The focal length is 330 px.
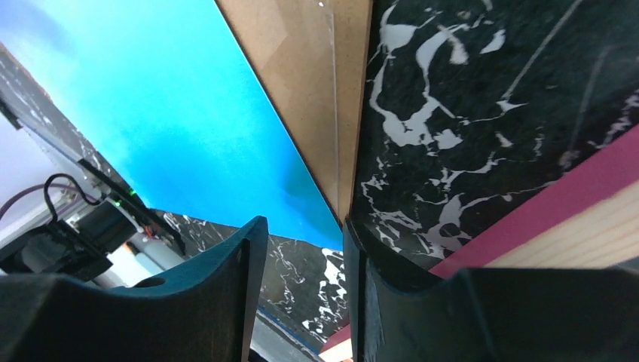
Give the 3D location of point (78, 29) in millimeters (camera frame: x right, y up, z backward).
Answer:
(-130, 83, -174)

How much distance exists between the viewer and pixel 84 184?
546mm

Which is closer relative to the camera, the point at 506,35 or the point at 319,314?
the point at 506,35

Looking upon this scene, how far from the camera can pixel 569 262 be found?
0.258ft

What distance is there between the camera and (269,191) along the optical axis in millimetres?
175

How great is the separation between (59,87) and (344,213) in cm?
26.2

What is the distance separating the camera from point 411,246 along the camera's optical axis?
0.475ft

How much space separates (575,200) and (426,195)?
4.8 cm

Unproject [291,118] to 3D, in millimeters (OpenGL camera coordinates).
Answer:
(-11, 25, -125)

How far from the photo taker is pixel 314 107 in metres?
0.115

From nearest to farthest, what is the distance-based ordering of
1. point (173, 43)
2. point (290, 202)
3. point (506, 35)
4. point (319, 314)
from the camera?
point (506, 35) → point (173, 43) → point (290, 202) → point (319, 314)

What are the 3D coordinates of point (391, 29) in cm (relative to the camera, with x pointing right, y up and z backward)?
(1.9, 4.0, -8.4)

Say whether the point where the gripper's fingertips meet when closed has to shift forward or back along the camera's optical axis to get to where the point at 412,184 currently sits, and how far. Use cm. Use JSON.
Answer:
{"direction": "back", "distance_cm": 3.1}

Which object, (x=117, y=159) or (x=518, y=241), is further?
(x=117, y=159)

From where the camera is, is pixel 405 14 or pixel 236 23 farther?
pixel 236 23

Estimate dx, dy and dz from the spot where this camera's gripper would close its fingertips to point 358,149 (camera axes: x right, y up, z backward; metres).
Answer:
(0.022, 0.031, 0.027)

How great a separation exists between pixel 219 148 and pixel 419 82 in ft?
0.385

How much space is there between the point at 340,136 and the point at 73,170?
0.631m

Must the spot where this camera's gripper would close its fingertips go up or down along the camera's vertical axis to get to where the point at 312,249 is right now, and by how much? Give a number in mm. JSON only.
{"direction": "down", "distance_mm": 23}

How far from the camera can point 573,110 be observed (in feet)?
0.241

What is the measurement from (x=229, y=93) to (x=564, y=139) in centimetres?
11.6

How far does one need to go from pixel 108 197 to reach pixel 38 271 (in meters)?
0.122

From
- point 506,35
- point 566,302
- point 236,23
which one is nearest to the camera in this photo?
point 566,302

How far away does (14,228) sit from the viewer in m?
0.651

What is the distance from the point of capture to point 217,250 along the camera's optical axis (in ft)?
0.328

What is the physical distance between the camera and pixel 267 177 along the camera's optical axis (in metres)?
0.166

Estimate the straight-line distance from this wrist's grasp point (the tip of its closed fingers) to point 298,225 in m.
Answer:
0.035
